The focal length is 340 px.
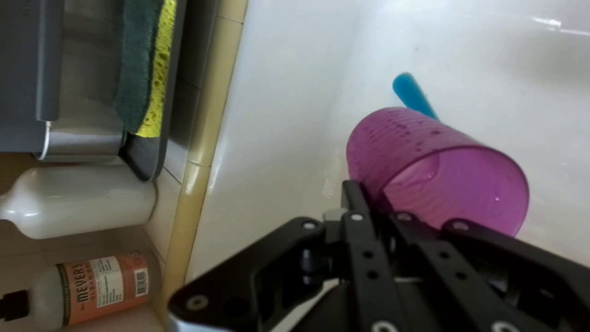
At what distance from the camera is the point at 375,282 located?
0.09 metres

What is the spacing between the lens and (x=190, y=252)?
16.09 inches

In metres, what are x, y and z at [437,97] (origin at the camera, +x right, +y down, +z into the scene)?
(0.146, -0.072, 0.352)

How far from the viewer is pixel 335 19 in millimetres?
368

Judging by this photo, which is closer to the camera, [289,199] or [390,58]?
[390,58]

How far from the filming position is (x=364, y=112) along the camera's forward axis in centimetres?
41.3

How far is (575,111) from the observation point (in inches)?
10.79

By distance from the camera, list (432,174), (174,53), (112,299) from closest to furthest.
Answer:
(432,174) → (174,53) → (112,299)

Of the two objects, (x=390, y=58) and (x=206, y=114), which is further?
(x=390, y=58)

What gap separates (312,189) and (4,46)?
1.106 ft

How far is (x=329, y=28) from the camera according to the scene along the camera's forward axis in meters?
0.37

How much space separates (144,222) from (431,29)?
419 mm

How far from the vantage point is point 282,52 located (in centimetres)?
35.3

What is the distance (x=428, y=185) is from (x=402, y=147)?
0.249 feet

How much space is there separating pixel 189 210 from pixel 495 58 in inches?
13.77

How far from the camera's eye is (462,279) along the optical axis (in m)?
0.09

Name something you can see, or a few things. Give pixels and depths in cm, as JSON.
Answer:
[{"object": "dark tray", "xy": [144, 154], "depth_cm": 32.8}, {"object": "sponge", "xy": [138, 69], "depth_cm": 28.4}, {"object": "white bottle", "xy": [87, 200], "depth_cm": 37.7}, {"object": "soap bottle", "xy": [108, 290], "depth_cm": 37.6}]

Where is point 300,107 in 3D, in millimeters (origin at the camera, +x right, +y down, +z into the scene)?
(4, -69, 393)
